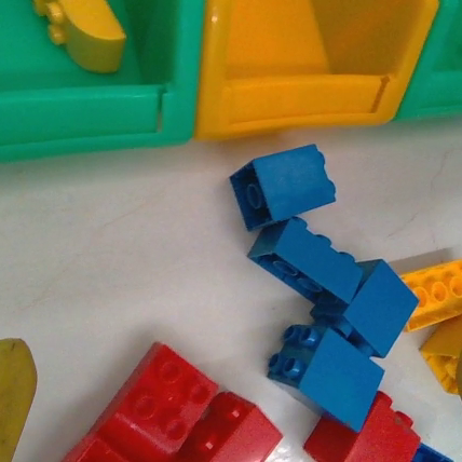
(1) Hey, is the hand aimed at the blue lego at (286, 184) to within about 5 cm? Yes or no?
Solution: Yes
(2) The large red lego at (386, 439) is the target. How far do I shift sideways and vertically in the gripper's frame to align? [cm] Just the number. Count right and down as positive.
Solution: [+6.8, +11.3]
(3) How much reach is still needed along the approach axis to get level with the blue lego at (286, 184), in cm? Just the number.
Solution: 12.0
